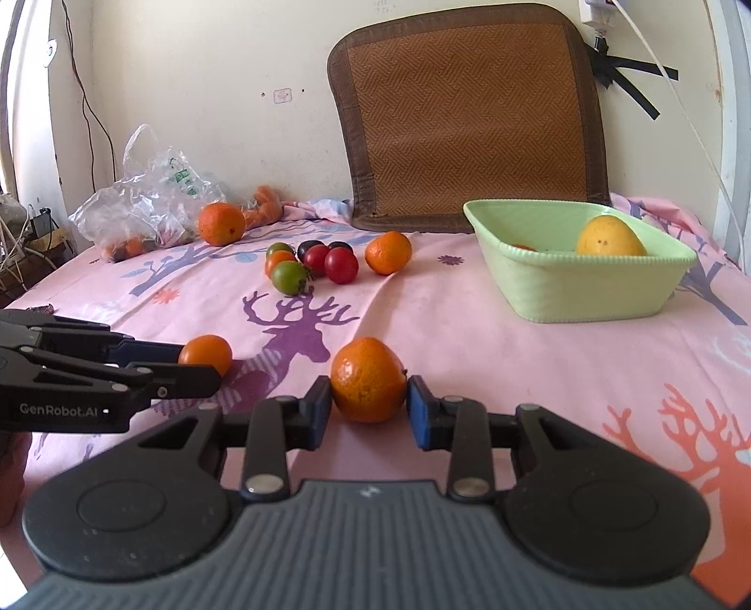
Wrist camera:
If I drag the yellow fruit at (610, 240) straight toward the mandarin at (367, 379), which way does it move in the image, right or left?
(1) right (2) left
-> (2)
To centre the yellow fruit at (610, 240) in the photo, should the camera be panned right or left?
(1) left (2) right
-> (2)
